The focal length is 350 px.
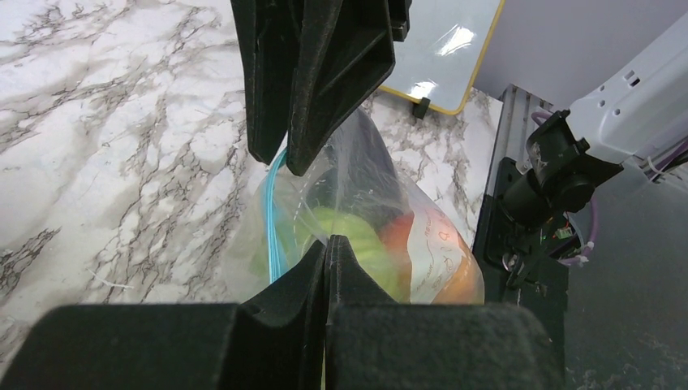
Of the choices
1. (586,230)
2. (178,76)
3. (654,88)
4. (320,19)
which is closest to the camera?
(320,19)

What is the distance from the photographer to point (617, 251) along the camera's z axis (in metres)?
0.498

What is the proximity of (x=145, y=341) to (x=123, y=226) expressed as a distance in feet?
1.162

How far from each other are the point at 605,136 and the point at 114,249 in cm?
46.9

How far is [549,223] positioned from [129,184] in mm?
502

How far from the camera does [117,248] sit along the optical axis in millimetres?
316

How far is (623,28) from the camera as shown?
544 millimetres

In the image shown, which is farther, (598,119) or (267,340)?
(598,119)

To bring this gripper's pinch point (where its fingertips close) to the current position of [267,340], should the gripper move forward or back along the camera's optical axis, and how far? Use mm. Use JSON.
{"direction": "back", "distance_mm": 106}

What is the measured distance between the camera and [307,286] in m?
0.091

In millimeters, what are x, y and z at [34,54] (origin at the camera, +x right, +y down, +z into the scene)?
(-369, -171, 411)

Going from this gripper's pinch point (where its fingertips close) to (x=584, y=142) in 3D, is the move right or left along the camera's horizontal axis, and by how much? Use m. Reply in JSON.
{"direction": "right", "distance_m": 0.243}

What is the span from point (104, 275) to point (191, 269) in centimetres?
7.0

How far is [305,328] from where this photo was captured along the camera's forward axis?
5.9 centimetres

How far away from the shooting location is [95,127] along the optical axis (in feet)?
1.244

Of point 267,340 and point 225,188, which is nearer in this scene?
point 267,340

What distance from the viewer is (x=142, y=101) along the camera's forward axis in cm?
41.6

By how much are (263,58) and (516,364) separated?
15.5cm

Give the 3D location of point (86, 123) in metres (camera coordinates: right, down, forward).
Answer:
(-0.284, -0.083, 0.379)

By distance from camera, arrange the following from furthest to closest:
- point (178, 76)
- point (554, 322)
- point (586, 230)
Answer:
point (586, 230), point (178, 76), point (554, 322)

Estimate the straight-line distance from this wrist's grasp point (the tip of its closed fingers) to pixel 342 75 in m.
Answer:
0.086

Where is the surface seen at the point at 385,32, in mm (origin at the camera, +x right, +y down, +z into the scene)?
(18, -80, 168)

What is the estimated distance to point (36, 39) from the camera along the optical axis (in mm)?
424

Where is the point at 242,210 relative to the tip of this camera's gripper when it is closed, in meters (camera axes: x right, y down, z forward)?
(-0.103, -0.006, 0.224)

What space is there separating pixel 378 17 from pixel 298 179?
8.6 centimetres

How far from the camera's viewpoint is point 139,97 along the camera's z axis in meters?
0.420

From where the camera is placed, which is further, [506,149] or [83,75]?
[506,149]
